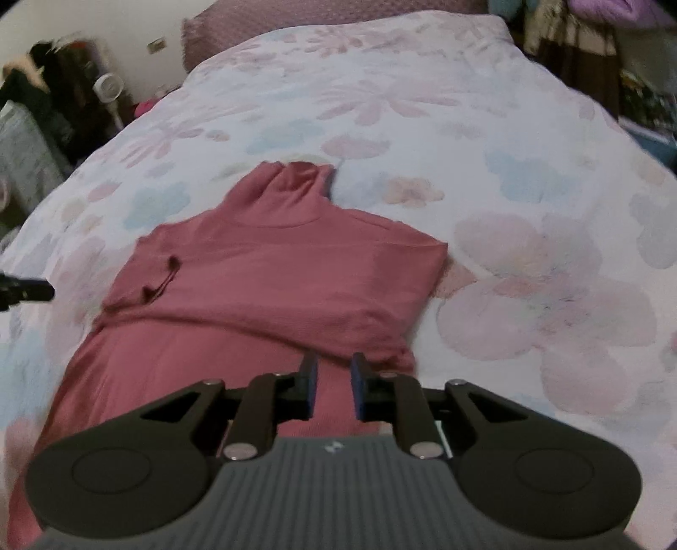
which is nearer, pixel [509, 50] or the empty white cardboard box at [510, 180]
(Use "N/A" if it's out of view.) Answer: N/A
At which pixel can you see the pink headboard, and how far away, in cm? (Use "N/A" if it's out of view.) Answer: [295, 16], 128cm
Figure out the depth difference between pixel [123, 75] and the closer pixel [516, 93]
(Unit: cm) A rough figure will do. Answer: 122cm.
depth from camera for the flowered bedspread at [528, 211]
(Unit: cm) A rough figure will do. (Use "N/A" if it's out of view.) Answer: 31cm.
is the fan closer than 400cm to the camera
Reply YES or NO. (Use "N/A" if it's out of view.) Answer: YES.
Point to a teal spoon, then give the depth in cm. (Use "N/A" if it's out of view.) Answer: N/A
